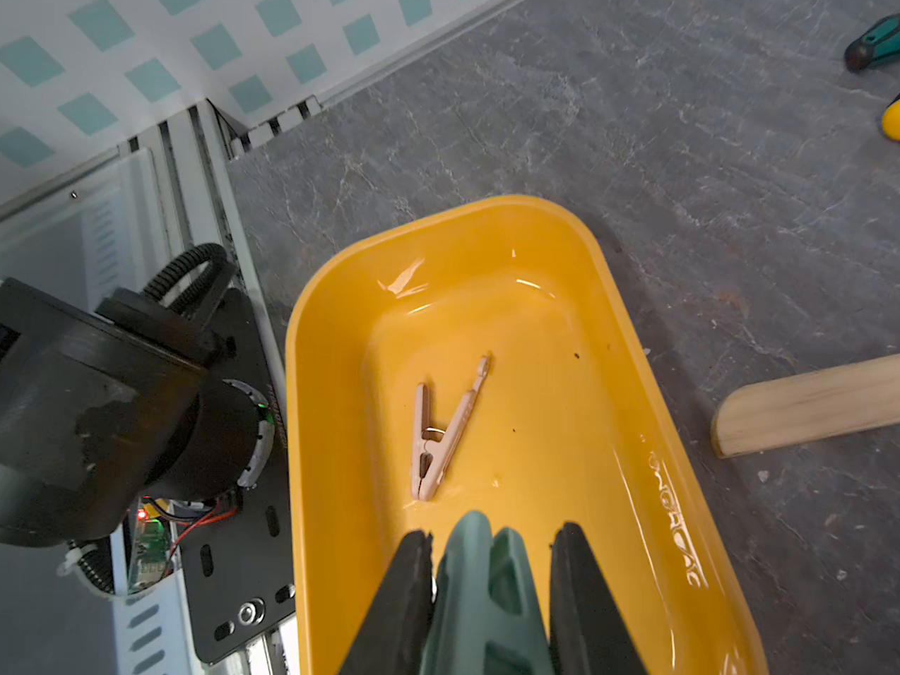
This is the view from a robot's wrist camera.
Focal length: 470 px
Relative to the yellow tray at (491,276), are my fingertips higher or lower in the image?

lower

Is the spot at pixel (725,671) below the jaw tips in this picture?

yes

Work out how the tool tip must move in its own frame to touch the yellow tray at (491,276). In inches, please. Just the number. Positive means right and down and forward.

0.1, 1.2, 8.2

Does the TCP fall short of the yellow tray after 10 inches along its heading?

no

